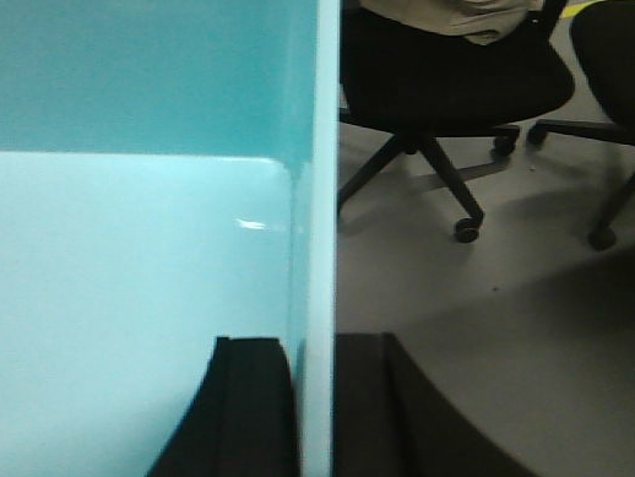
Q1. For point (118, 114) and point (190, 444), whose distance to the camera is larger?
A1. Point (118, 114)

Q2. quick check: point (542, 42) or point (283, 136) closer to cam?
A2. Point (283, 136)

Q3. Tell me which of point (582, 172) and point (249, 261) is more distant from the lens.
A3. Point (582, 172)

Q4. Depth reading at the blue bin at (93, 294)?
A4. 240 mm

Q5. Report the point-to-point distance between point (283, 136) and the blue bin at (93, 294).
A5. 100 mm

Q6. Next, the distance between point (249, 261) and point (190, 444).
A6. 166 mm

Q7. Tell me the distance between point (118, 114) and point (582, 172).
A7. 1605 mm

